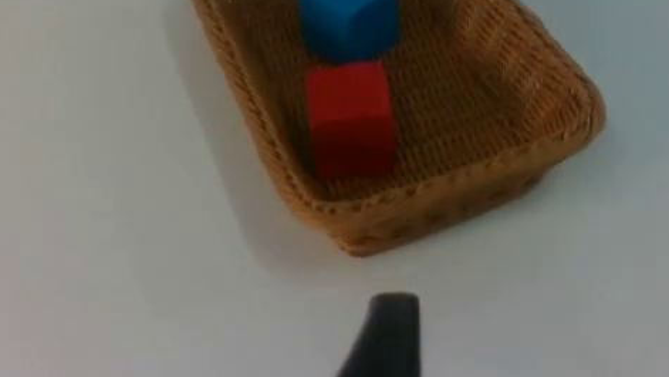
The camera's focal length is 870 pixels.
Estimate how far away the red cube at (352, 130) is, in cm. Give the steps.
Actual size ≈ 6.9 cm
Endpoints: (345, 65), (358, 175)
Size in pixels = √((358 − 345)² + (175 − 65)²) = 111 px
Distance from the camera = focal length × actual size ÷ size in pixels = 870 × 6.9 ÷ 111 = 54.1 cm
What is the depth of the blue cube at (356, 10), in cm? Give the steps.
Actual size ≈ 7.0 cm
Endpoints: (300, 16), (399, 7)
Size in pixels = √((399 − 300)² + (16 − 7)²) = 99 px
Distance from the camera = focal length × actual size ÷ size in pixels = 870 × 7.0 ÷ 99 = 61.5 cm
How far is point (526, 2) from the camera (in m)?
0.685
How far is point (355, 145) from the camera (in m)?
0.523
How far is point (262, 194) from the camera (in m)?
0.551
